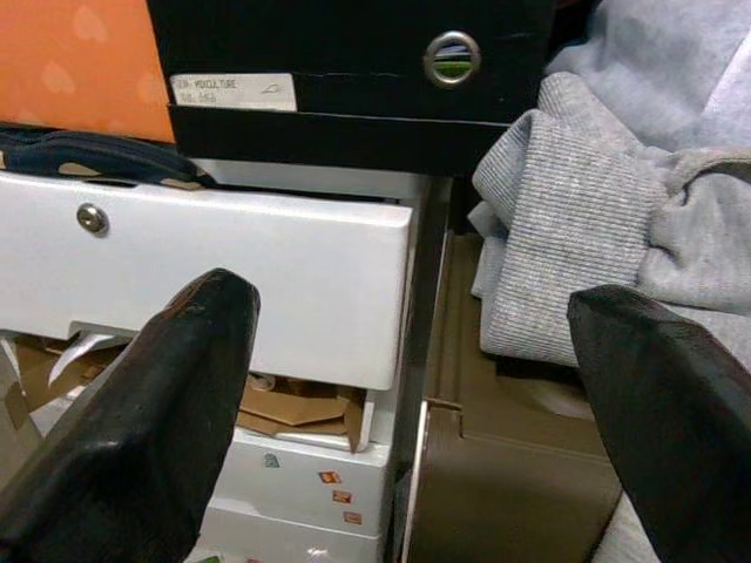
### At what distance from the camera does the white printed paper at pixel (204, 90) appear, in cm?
26 cm

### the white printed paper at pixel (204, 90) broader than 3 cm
no

